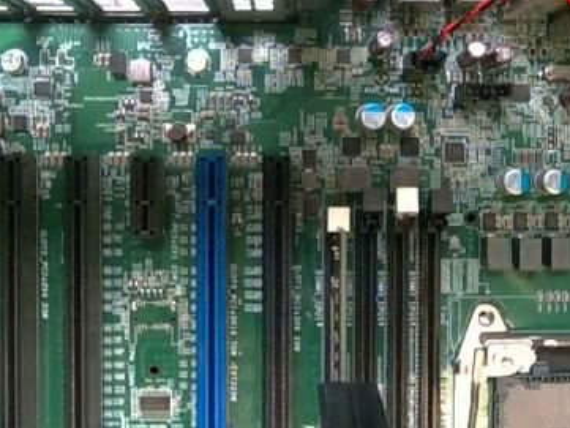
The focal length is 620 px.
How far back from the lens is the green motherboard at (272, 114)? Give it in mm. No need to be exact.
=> Its depth is about 200 mm.
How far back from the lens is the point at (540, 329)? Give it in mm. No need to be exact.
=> Its depth is about 205 mm.
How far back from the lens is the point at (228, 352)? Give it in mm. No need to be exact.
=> Its depth is about 205 mm.
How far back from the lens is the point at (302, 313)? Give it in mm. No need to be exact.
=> Its depth is about 204 mm.
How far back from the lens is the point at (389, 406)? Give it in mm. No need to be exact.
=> Its depth is about 205 mm.
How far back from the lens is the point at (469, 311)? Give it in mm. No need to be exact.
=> Its depth is about 204 mm.
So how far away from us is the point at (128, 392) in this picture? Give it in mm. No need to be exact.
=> The camera is 206 mm from the point at (128, 392).
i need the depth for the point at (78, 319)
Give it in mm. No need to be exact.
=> Estimated at 198 mm.
